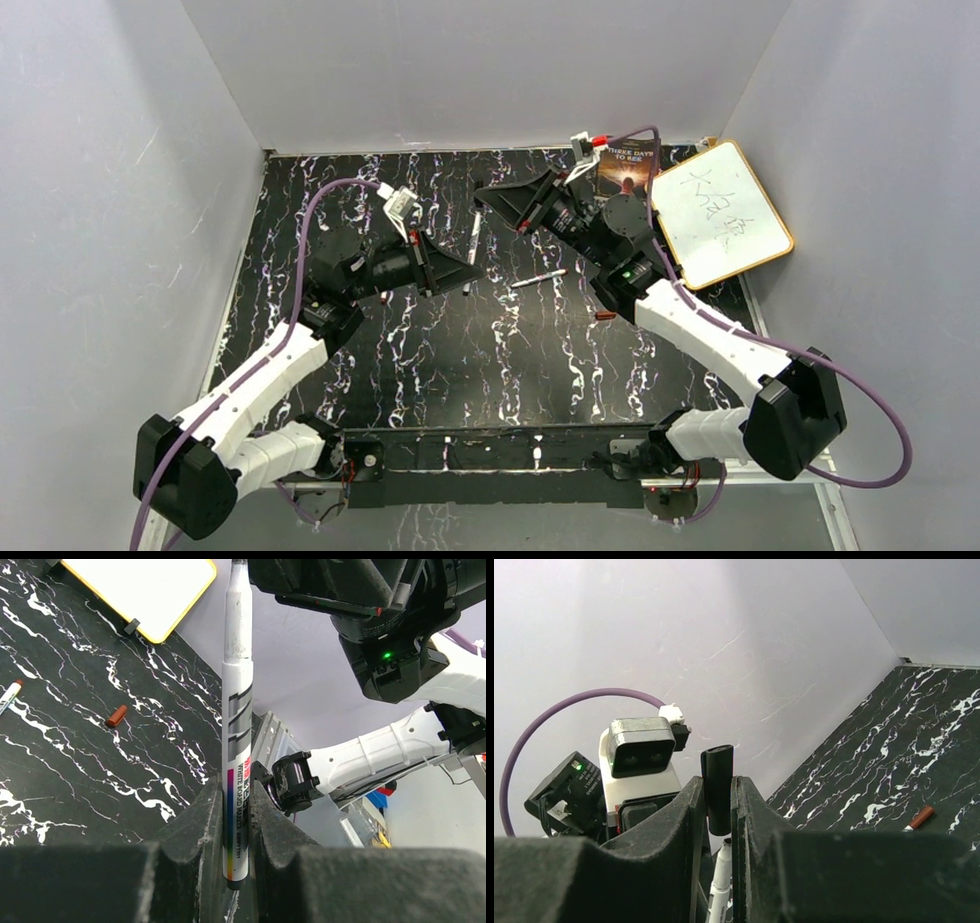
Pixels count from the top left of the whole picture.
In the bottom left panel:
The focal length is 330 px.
Give me the depth of the reddish-brown cap seen at x=117, y=716. Measure in mm. Just the number.
=> 476
Find how much deeper the yellow-framed whiteboard seen at x=144, y=589 is than the white pen seen at x=237, y=710 in this image. Measure in mm. Just the number.
=> 477
Along the viewing direction, how far away is the tabletop seen at x=61, y=779 in mm? Just the number.
=> 384
how far is the reddish-brown cap seen at x=117, y=716 from the yellow-framed whiteboard seen at x=144, y=589 in real life
Measure in mm. Just the number.
=> 257
What is the depth value of the point at x=348, y=583 in mm? Just the number.
=> 123
